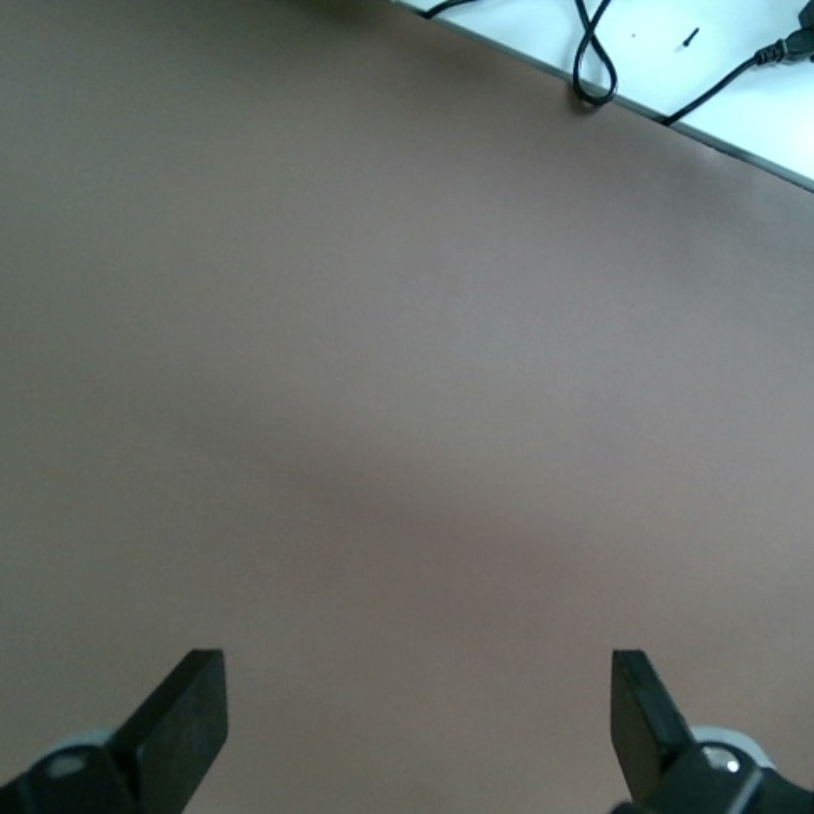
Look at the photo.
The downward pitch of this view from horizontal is 85 degrees.
